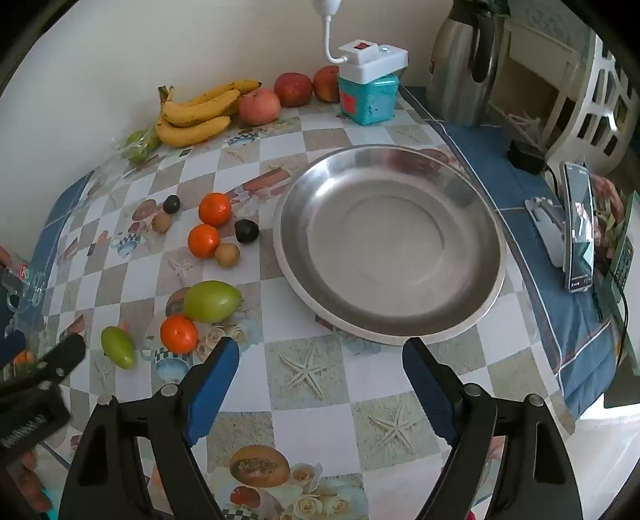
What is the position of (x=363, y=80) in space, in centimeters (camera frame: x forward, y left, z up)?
(25.5, -6.1, 26.8)

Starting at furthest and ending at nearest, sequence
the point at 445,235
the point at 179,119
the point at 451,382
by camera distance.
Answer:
the point at 179,119, the point at 445,235, the point at 451,382

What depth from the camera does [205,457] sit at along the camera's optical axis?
162 millimetres

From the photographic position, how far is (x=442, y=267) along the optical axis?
228 mm

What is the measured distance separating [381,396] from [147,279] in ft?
0.956

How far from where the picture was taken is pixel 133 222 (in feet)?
0.985

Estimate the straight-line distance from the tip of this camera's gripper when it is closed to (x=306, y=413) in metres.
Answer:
0.095

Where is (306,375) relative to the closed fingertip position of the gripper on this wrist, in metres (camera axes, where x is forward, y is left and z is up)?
(0.067, 0.011, -0.048)

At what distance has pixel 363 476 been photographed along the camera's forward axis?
0.149m

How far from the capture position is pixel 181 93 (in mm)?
368

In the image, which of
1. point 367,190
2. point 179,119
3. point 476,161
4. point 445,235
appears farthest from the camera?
point 179,119

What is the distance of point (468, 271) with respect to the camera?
8.65 inches

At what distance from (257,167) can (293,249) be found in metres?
0.164

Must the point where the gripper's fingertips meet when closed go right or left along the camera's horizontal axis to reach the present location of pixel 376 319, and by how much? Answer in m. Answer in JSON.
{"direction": "right", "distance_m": 0.049}

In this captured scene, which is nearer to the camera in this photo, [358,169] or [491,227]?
[491,227]

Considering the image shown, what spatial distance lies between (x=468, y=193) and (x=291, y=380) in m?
0.273

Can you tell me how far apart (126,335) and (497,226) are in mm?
420

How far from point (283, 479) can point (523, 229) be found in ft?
1.283

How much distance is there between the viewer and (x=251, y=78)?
0.381 m

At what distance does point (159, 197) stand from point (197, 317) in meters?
0.240

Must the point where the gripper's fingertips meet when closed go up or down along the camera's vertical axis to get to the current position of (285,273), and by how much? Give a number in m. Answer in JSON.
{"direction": "up", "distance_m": 0.038}

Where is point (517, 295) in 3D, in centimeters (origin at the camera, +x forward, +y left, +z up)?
(20.4, -21.9, -2.3)

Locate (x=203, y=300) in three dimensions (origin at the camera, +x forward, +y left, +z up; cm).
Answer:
(19.9, 10.2, -2.2)

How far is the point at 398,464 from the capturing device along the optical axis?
15.1 centimetres

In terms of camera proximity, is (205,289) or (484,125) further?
(484,125)

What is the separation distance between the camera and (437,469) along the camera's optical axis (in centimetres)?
14.2
